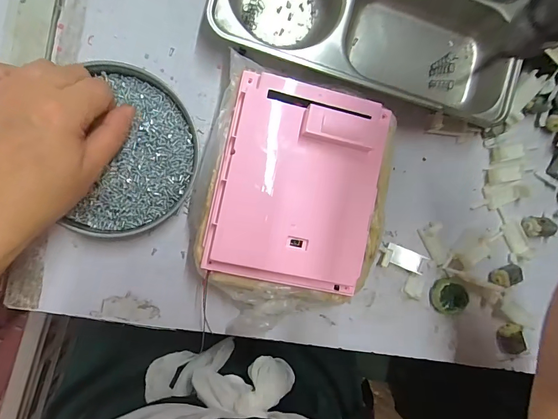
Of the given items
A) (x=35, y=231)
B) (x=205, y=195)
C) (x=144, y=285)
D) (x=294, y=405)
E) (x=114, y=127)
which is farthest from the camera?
(x=294, y=405)

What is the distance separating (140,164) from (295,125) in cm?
13.0

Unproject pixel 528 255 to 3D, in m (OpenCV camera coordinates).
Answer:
(0.258, 0.048, 0.382)

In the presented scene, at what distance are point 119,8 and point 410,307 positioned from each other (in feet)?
1.265

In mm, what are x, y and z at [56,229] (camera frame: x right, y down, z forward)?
(-188, 17, 301)

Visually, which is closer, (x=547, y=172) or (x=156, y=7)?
(x=156, y=7)

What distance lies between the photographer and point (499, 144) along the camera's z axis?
14.67 inches

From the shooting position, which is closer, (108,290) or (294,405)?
(108,290)

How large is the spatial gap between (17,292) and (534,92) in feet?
1.633

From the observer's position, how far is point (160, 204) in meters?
0.300

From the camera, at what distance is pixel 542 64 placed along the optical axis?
1.164ft

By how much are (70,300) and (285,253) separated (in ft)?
0.624

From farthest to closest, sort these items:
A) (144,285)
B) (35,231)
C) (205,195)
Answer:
1. (144,285)
2. (205,195)
3. (35,231)

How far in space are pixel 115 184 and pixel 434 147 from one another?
0.981 feet

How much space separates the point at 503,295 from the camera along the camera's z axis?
37.7 centimetres

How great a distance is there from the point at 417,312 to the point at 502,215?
0.135m

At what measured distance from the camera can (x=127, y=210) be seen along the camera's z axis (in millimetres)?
295

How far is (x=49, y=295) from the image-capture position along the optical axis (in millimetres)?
303

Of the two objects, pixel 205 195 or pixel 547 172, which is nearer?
pixel 205 195

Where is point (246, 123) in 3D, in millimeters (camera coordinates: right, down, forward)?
(-25, -66, 277)

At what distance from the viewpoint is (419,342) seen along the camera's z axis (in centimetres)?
37.0

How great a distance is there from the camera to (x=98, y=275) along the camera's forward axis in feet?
1.019

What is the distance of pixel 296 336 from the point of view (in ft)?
1.139
